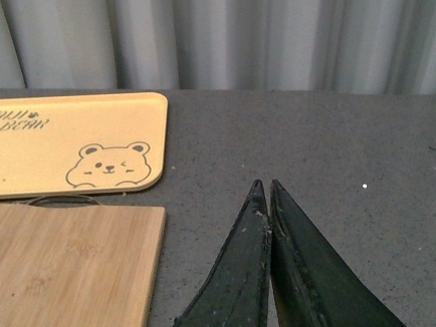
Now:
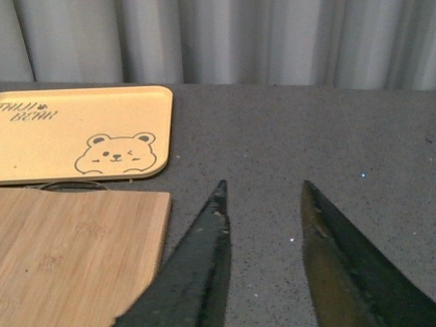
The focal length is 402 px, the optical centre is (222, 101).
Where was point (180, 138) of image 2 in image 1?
[175, 148]
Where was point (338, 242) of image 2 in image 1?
on the gripper
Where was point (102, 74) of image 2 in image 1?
[95, 80]
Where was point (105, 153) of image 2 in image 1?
[98, 165]
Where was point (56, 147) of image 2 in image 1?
[47, 159]
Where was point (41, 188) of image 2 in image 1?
[30, 203]
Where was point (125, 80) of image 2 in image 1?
[119, 86]
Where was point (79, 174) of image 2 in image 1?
[71, 187]
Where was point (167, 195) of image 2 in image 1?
[161, 209]
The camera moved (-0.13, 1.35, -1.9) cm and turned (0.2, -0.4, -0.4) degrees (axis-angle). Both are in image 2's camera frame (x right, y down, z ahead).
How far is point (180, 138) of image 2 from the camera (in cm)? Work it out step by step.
Match in image 1: (175, 148)
Lens distortion: small
With the camera's turn undone = (175, 148) rotated by (-0.2, 0.4, 0.4) degrees = (177, 149)
Parallax in y = 149 - 138 = 11 px
Pixels from centre = 149 - 101 = 48 px
Depth = (focal length * move down - pixels from centre * move ahead) / parallax = (402 * 1.35 - 48 * (-1.9)) / 11 = (542.7 - (-91.2)) / 11 = 633.9 / 11 = 57.6 cm
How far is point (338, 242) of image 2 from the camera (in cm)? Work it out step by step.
Match in image 1: it moves with the camera, so can't triangulate
Estimated depth ~ 7.5 cm
